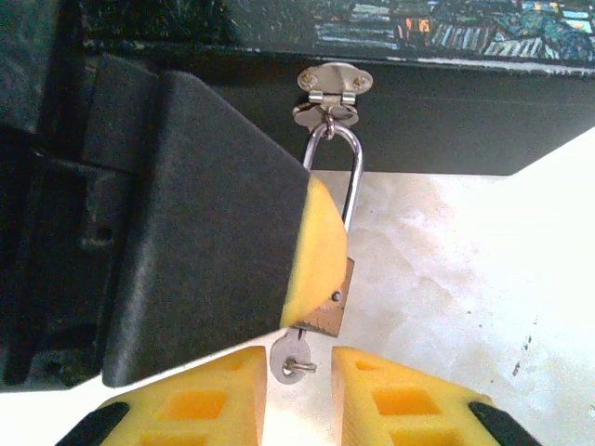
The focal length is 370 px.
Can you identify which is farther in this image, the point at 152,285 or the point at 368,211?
the point at 368,211

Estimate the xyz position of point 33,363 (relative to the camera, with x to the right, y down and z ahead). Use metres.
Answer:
(-0.047, 0.024, 0.064)

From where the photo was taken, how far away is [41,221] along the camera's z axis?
0.199ft

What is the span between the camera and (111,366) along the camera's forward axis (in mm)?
65

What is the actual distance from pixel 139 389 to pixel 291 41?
3.76 inches

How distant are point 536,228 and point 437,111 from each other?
106 millimetres

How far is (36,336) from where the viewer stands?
63 mm

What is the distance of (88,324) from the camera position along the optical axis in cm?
6.8

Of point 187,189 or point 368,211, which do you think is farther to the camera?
point 368,211

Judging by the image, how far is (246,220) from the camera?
7.4 cm

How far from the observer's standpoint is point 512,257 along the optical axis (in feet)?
0.609

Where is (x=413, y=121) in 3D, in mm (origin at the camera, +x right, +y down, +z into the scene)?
(44, -40, 138)

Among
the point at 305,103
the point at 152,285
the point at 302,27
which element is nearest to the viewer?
the point at 152,285

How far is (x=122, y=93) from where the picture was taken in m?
0.064

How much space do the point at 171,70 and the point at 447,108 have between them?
0.093 m

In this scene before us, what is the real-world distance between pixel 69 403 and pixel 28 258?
4.89 inches

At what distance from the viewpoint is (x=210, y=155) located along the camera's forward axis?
0.068 metres
